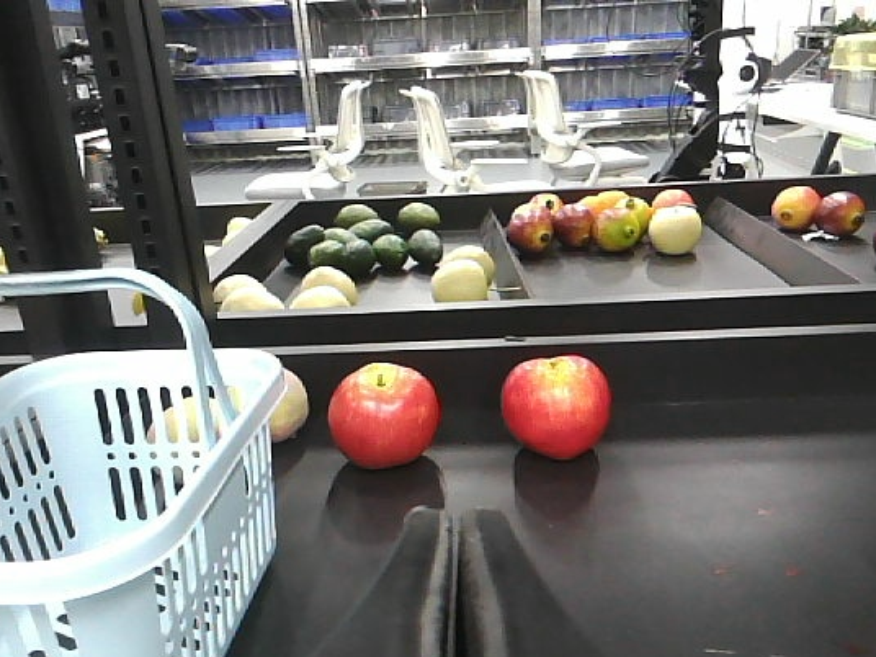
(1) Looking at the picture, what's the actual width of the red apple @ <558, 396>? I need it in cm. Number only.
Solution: 9.4
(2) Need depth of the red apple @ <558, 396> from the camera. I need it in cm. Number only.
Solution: 68.2
